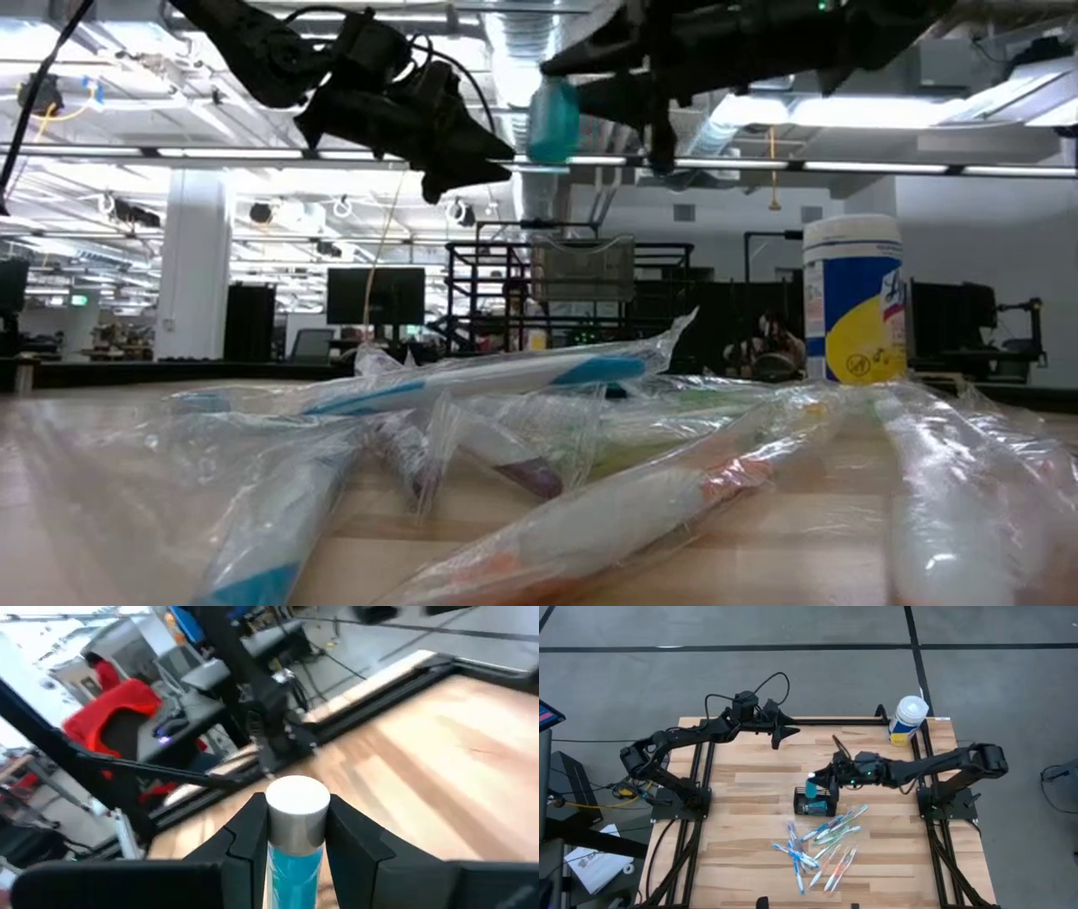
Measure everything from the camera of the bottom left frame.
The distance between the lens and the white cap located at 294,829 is 8.9 cm.
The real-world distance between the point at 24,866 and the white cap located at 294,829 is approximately 74.4 cm.
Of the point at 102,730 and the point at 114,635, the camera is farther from the point at 114,635.
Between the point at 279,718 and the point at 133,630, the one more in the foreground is the point at 279,718.
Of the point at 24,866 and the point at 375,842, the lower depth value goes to the point at 375,842.
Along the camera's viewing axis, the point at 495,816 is 29.4 cm out.
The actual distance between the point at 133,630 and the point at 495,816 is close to 510.8 cm.
